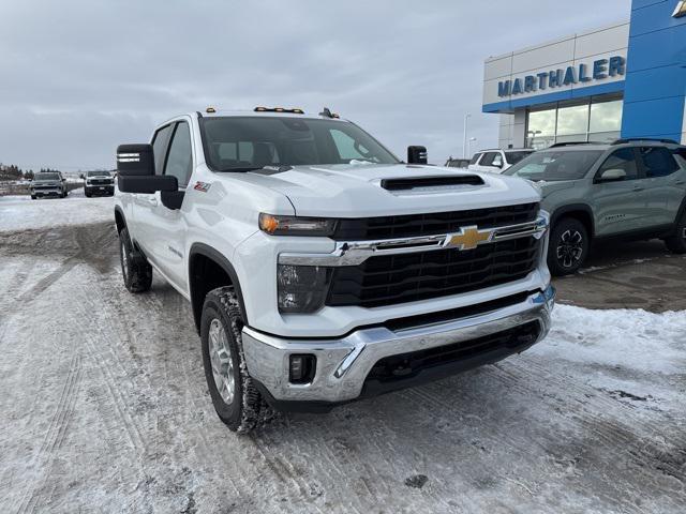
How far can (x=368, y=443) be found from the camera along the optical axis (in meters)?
2.91

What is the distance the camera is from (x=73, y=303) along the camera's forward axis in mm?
5961

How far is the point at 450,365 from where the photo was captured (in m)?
2.65

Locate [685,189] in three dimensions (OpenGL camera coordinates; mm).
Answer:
(5338, 1061, -7996)

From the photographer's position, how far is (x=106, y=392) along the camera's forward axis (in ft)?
11.8

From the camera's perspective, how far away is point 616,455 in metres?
2.76

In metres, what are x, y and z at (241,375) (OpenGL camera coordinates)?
(-0.54, -0.63, -2.74)

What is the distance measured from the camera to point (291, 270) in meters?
2.41

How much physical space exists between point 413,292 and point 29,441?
92.9 inches

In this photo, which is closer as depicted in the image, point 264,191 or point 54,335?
point 264,191

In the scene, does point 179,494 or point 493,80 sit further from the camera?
point 493,80

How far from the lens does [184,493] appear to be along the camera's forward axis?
2492 mm

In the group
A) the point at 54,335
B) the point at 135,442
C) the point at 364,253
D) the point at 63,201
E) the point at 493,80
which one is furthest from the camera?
the point at 493,80

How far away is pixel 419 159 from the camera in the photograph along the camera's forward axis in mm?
4555

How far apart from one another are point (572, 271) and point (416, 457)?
194 inches

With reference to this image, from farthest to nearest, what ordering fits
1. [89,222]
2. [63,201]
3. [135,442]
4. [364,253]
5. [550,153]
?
[63,201], [89,222], [550,153], [135,442], [364,253]

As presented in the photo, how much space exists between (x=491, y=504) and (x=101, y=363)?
3149mm

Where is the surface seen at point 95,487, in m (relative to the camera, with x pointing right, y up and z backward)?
(-1.22, -1.14, -2.54)

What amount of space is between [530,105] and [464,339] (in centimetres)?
2470

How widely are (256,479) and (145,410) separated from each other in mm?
1109

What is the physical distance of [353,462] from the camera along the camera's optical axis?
274 cm

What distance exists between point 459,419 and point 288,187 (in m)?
1.76

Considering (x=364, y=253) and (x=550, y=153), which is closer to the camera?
(x=364, y=253)
